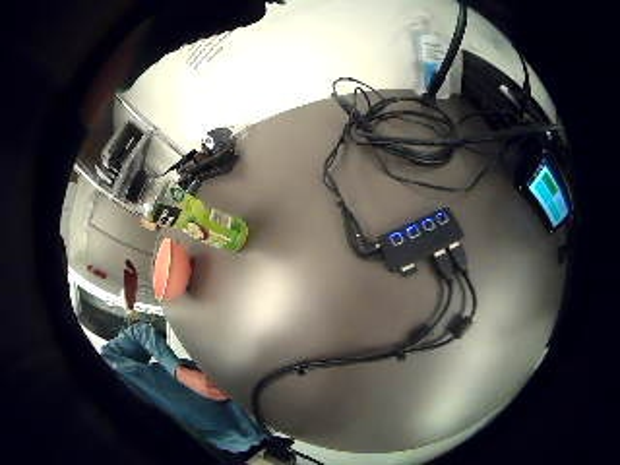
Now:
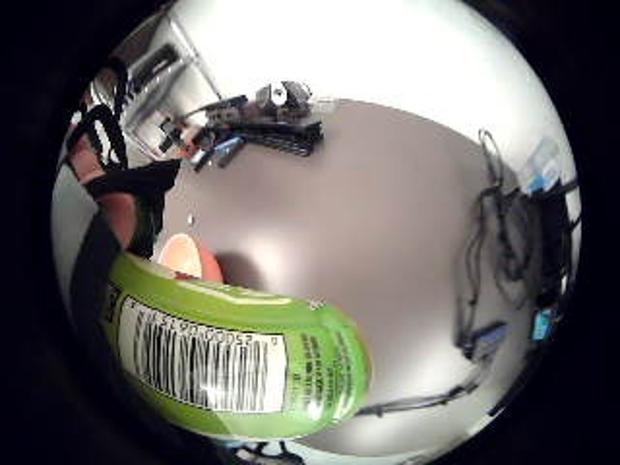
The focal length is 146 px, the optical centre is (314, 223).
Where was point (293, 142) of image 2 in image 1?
[222, 166]
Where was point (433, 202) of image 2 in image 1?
[305, 151]
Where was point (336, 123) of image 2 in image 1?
[248, 142]
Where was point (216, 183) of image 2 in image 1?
hidden
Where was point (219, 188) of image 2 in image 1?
hidden
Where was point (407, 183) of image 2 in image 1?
[286, 151]
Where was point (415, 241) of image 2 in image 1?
[289, 182]
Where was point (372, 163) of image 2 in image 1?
[264, 153]
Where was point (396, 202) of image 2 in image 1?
[276, 167]
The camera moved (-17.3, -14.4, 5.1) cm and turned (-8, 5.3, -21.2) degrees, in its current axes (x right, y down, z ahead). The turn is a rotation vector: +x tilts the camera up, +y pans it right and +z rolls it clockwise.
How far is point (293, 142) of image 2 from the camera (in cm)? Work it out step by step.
Match in image 1: (222, 166)
Lens distortion: too large to triangulate
Estimated depth: about 26.3 cm
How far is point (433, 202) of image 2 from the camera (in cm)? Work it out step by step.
Match in image 1: (305, 151)
Lens distortion: too large to triangulate
Estimated depth: about 19.3 cm
